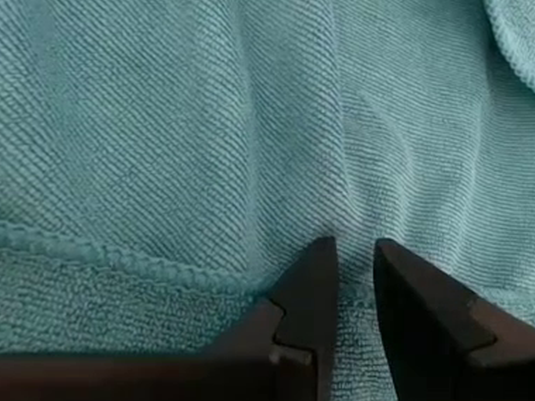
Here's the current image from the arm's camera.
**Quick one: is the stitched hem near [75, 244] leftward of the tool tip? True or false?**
true

